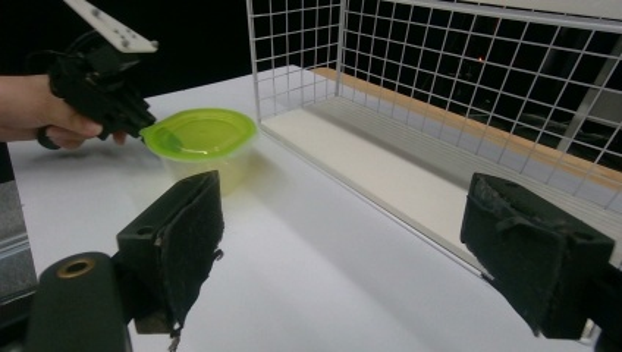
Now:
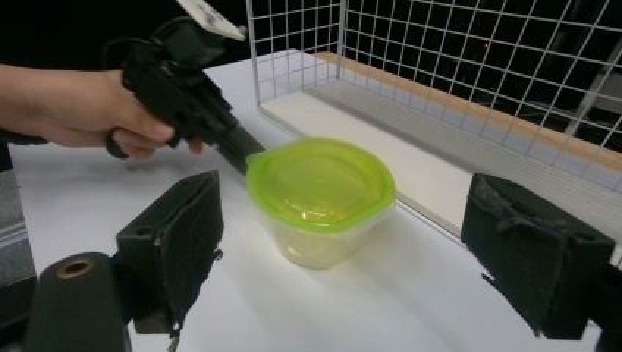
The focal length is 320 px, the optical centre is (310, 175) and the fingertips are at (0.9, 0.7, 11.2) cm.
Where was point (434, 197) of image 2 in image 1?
[432, 214]
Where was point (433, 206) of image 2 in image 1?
[430, 223]
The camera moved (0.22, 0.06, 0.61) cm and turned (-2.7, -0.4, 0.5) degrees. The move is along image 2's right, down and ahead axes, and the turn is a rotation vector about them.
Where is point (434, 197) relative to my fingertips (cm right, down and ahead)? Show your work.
Same point in image 1: (432, 214)
Lens distortion: small
Corrected for the turn = (432, 214) rotated by (2.7, 0.4, -0.5) degrees = (434, 198)
Disparity in y = 198 - 197 = 1 px, too small to triangulate
Estimated depth ≈ 29.0 cm
Right of the camera = (x - centre x) * depth / focal length = (434 - 310) * 29.0 / 320 = 11.2 cm
Down from the camera = (y - centre y) * depth / focal length = (197 - 175) * 29.0 / 320 = 2.0 cm
From the fingertips = (right, down, depth) - fingertips = (11.2, 2.0, 29.0) - (0.9, 0.7, 11.2) = (10.3, 1.3, 17.8) cm
Would closing now pinch that exact spot? no
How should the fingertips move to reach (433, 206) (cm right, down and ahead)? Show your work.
Same point in image 1: (430, 223)
Lens distortion: small
Corrected for the turn = (430, 223) rotated by (2.7, 0.4, -0.5) degrees = (432, 207)
Disparity in x = 432 - 433 = -1 px, too small to triangulate
Estimated depth ≈ 28.0 cm
Right of the camera = (x - centre x) * depth / focal length = (433 - 310) * 28.0 / 320 = 10.8 cm
Down from the camera = (y - centre y) * depth / focal length = (206 - 175) * 28.0 / 320 = 2.7 cm
From the fingertips = (right, down, depth) - fingertips = (10.8, 2.7, 28.0) - (0.9, 0.7, 11.2) = (9.9, 2.0, 16.8) cm
Would closing now pinch that exact spot? no
